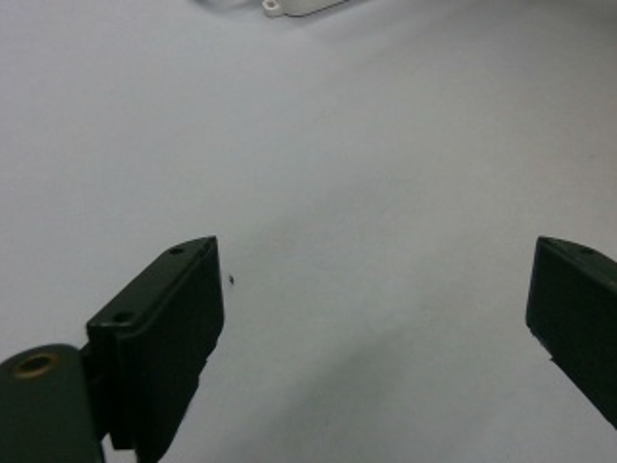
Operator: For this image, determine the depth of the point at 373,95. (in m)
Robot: 0.217 m.
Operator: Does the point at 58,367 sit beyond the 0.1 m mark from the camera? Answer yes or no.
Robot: No.
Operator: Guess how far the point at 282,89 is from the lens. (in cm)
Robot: 22.7 cm.
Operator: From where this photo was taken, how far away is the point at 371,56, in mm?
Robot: 234 mm.
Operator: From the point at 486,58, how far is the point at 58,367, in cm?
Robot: 23.8 cm.
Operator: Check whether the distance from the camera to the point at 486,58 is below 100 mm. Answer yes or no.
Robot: No.
